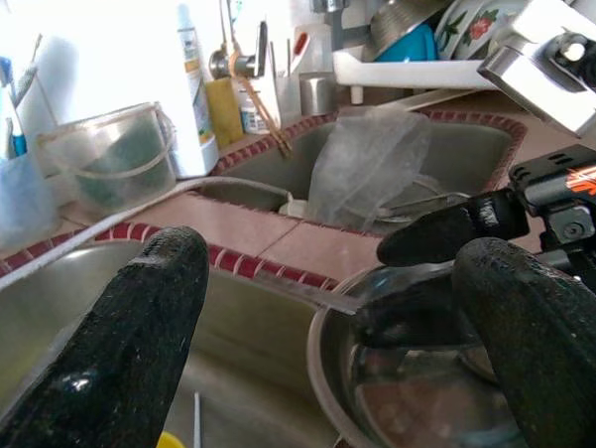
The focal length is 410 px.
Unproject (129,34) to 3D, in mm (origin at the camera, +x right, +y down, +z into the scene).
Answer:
(-178, -200, 420)

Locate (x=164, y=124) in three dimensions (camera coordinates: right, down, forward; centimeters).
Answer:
(-15.4, -11.4, 45.9)

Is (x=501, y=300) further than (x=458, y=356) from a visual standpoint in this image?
No

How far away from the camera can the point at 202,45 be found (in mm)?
581

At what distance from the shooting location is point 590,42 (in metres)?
0.122

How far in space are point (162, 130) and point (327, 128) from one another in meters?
0.340

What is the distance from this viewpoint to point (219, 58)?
1.943 ft

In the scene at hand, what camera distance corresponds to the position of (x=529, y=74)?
12.9 centimetres

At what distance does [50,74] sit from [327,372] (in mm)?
430

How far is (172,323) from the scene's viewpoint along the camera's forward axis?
0.250 feet

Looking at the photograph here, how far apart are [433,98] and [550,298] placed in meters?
0.675

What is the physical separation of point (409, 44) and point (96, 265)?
2.084 feet

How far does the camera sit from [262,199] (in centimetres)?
59.6

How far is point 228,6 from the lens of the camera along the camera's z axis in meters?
0.560

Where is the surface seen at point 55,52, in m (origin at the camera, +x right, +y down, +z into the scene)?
(-0.257, -0.181, 0.422)

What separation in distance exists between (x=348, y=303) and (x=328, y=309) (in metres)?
0.011

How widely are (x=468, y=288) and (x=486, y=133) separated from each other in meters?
0.596

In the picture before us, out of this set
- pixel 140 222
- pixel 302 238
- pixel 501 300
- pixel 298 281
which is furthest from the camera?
pixel 140 222

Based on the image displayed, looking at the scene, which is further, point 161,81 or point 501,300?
point 161,81

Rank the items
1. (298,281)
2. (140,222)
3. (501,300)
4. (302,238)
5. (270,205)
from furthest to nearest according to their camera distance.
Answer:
(270,205)
(140,222)
(302,238)
(298,281)
(501,300)

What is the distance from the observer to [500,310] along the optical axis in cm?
8.1

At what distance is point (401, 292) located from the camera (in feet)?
0.507
